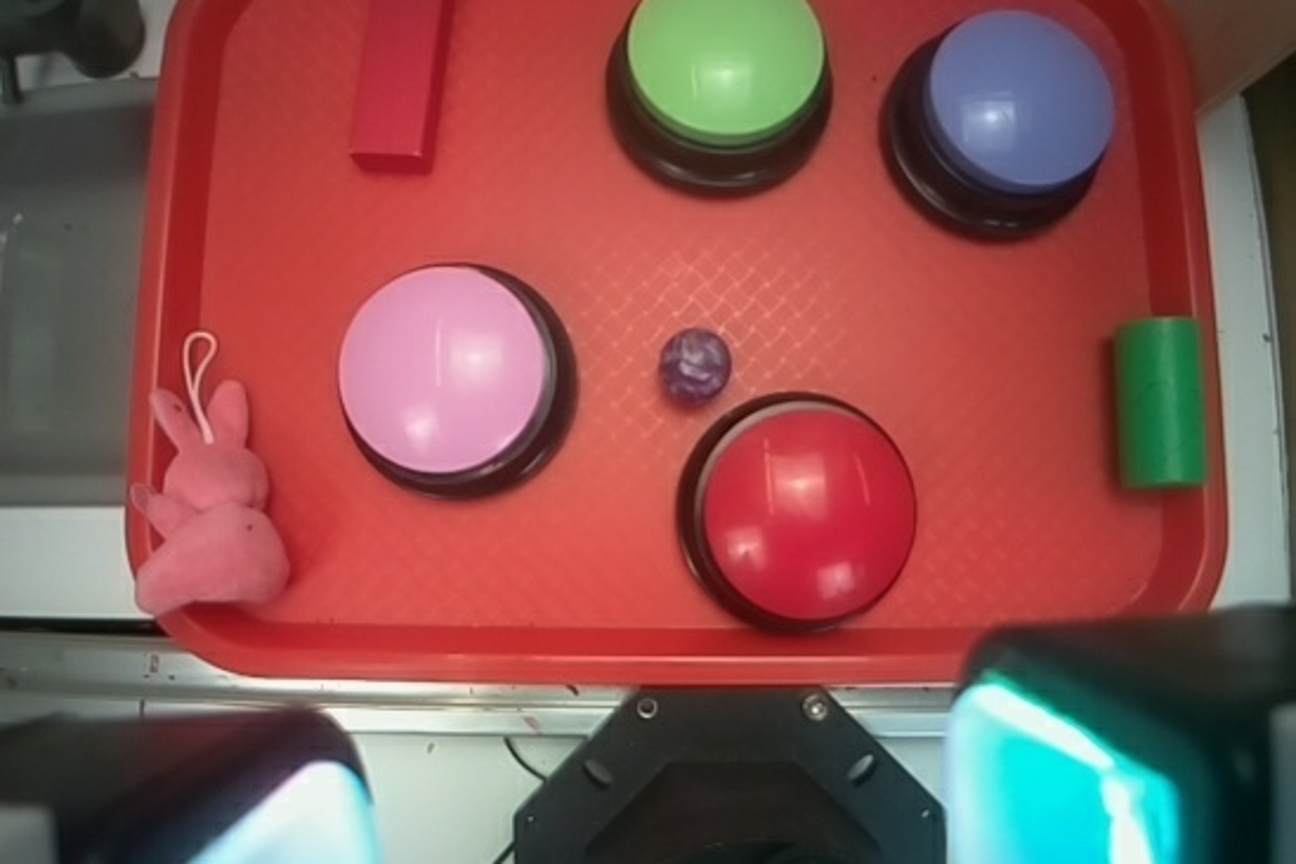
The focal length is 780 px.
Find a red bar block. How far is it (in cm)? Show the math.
Location: (400, 53)
Edge pixels: (361, 51), (441, 61)
Span in pixels = √((441 − 361)² + (61 − 51)²) = 81 px
Actual span ≈ 3.2 cm
Depth = focal length × actual span ÷ span in pixels = 780 × 3.2 ÷ 81 = 30.8 cm
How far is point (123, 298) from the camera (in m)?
0.297
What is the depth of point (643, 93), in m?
0.279
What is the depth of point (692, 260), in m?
0.301
